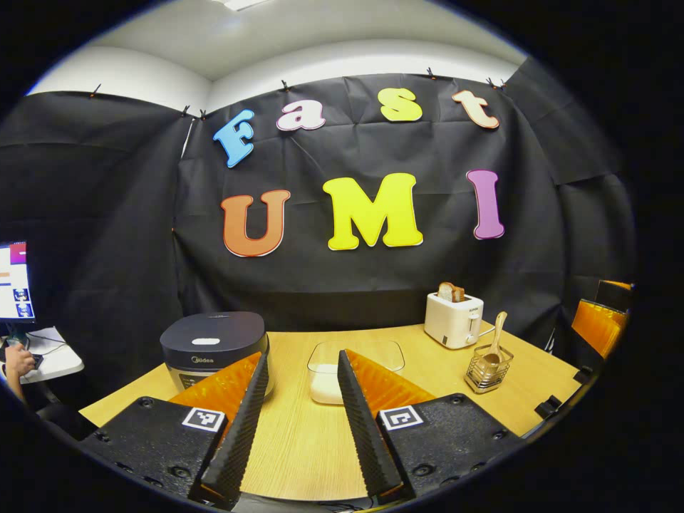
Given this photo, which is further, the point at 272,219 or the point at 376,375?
the point at 272,219

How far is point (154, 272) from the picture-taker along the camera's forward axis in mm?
750

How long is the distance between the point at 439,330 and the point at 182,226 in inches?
44.54

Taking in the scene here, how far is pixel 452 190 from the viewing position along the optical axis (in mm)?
696

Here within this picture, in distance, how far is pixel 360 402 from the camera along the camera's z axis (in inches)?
3.20

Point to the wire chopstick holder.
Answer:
[488,370]

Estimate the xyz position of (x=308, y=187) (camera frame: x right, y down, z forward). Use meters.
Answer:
(-0.120, -0.298, 0.815)

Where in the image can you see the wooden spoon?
(496, 342)

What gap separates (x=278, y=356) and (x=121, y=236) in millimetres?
864

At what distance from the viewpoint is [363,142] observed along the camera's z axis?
0.761m

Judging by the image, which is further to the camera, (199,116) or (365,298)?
(199,116)

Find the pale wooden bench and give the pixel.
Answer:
[294,442]

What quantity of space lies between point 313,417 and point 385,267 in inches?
22.76

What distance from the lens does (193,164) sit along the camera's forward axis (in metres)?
0.881

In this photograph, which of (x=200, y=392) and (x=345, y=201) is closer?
(x=200, y=392)

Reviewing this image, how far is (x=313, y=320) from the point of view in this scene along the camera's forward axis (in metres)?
0.831

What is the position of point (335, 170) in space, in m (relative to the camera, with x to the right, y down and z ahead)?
(-0.014, -0.362, 0.785)

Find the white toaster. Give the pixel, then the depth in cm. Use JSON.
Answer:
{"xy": [453, 320], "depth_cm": 55.2}

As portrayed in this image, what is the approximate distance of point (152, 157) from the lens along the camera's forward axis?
2.312ft

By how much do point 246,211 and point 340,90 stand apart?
0.777 metres

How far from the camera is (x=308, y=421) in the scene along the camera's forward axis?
0.307 m
